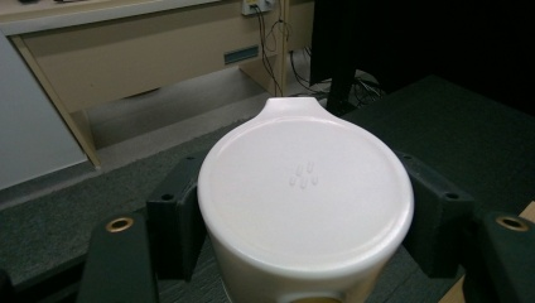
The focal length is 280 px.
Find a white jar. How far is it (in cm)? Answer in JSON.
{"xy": [305, 188], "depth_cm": 7.7}
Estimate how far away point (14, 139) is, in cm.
116.9
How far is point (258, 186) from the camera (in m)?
0.077
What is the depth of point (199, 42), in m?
1.400
